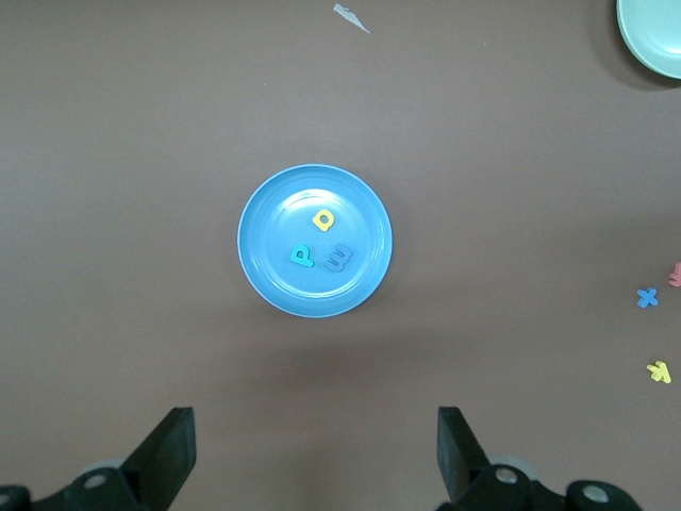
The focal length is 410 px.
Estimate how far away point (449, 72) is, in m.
0.526
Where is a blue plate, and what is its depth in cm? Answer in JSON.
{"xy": [315, 233], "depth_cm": 54.4}
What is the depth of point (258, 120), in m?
0.531
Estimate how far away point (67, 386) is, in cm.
57.4
